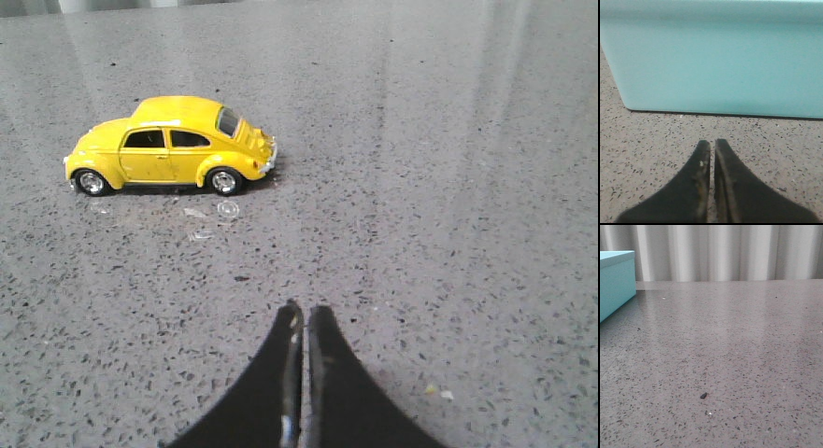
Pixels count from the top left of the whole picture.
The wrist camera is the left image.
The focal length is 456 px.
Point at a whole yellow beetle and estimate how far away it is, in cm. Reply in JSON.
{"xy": [172, 145], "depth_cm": 22.8}
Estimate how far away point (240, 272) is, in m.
0.194
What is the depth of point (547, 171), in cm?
24.4
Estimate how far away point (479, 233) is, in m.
0.207
